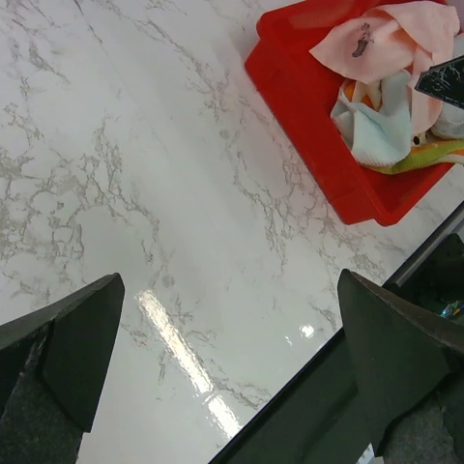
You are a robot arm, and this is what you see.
i need the depth for the red tray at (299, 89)
Options: 3.6 inches | 37.9 inches | 7.9 inches | 17.3 inches
Answer:
17.3 inches
Is the target, the red tray, left or right of where the fingers are?
Options: right | left
Answer:
right
